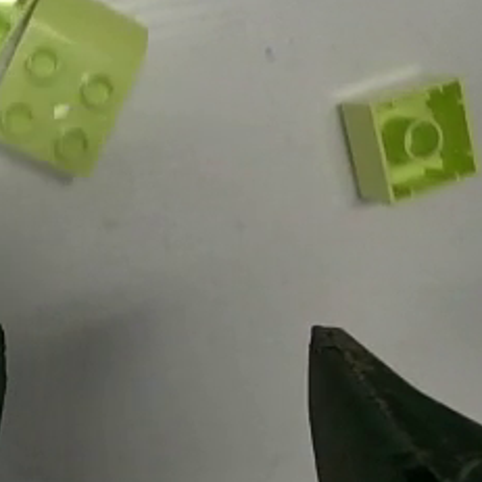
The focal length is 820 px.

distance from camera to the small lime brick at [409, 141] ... 248 mm
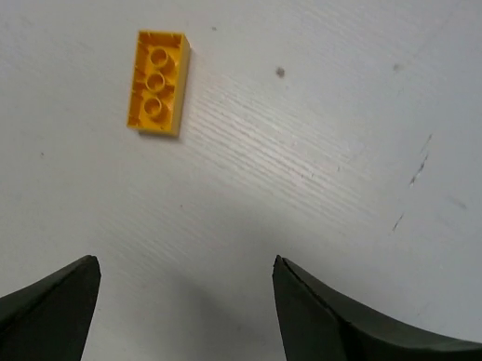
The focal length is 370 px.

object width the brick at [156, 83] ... 35 mm
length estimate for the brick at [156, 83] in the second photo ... 66 mm
